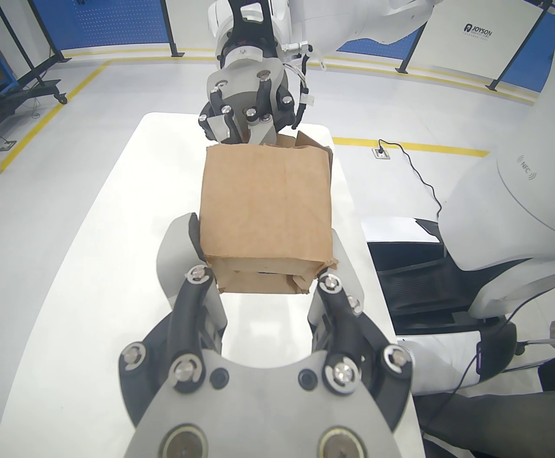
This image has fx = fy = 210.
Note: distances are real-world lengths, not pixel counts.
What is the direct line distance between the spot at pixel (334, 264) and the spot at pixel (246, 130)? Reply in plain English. Going straight from the spot at pixel (334, 264) to the spot at pixel (246, 130) covers 13.9 centimetres.
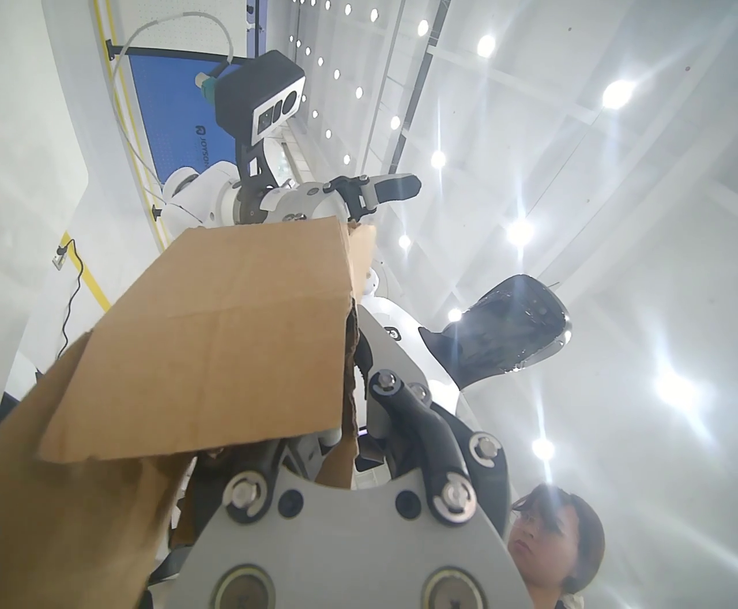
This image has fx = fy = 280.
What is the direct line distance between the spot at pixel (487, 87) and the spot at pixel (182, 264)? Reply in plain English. Going straight from the spot at pixel (487, 87) to the spot at pixel (182, 264) covers 543.1 centimetres.
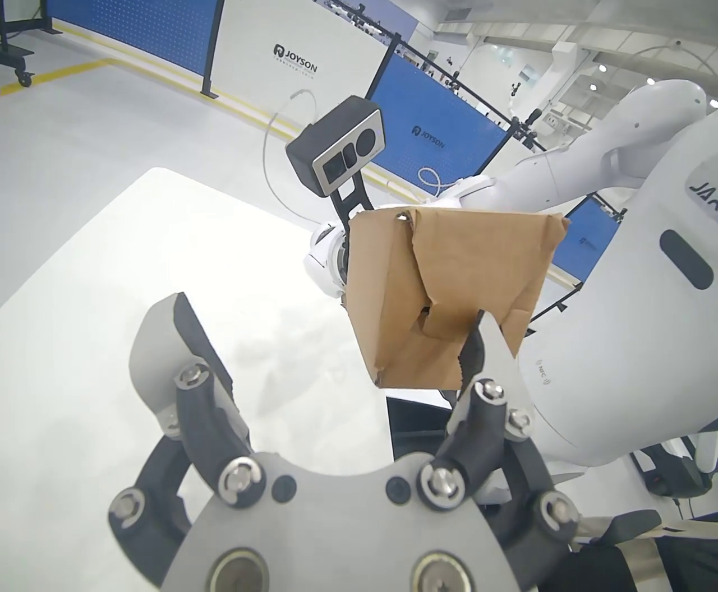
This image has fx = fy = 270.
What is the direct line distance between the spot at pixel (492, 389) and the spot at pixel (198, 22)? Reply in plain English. Going straight from the spot at pixel (492, 389) to the spot at pixel (198, 22) covers 341.1 centimetres.
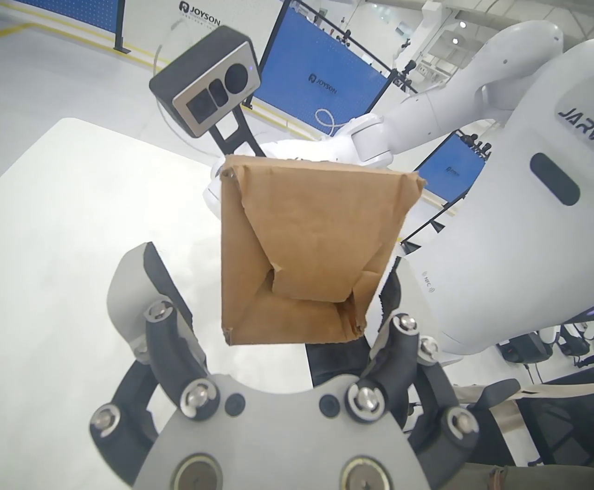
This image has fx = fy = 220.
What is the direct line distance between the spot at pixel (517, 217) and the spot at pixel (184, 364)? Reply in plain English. Going straight from the spot at pixel (517, 217) to the spot at pixel (184, 364) covers 37.3 centimetres.
